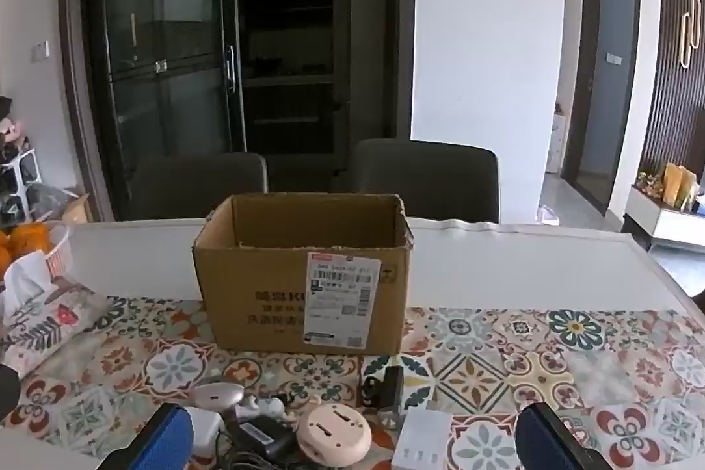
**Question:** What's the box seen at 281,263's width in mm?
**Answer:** roughly 228 millimeters

